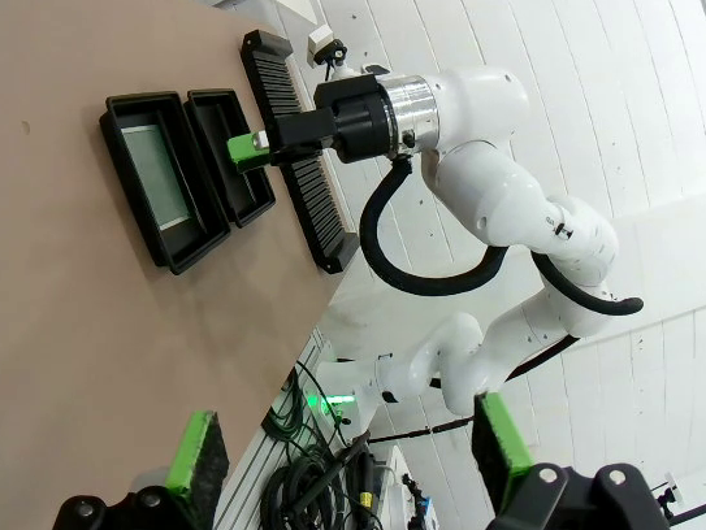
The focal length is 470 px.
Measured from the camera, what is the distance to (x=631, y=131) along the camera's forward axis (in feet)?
5.79

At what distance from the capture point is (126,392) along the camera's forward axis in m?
0.37

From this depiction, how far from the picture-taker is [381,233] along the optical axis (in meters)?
2.11

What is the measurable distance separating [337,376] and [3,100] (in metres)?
0.89

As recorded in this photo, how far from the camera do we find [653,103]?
1.70 meters

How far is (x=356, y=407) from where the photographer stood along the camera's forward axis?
1033mm

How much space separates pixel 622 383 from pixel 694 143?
1.31m

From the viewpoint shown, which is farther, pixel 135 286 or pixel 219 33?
pixel 219 33

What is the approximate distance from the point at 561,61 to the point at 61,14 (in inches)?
74.71

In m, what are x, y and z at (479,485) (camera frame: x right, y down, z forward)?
(0.763, 1.342, 2.579)

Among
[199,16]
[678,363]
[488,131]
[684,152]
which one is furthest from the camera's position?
[678,363]

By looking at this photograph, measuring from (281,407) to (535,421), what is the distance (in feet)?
6.46

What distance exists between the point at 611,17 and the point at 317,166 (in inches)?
63.15

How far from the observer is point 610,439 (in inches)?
91.92

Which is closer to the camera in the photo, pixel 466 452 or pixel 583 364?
pixel 583 364

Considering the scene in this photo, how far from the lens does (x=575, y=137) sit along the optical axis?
182.6 cm

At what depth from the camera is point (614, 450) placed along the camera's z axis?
2354 millimetres

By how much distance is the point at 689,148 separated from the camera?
5.679 ft

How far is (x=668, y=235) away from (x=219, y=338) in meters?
2.09

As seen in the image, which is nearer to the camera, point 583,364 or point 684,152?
point 684,152

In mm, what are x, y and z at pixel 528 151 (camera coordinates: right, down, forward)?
(752, -490, 1886)

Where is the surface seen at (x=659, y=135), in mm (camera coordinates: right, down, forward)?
(1376, -584, 1744)

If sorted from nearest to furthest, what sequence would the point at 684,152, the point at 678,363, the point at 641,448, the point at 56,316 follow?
the point at 56,316, the point at 684,152, the point at 678,363, the point at 641,448
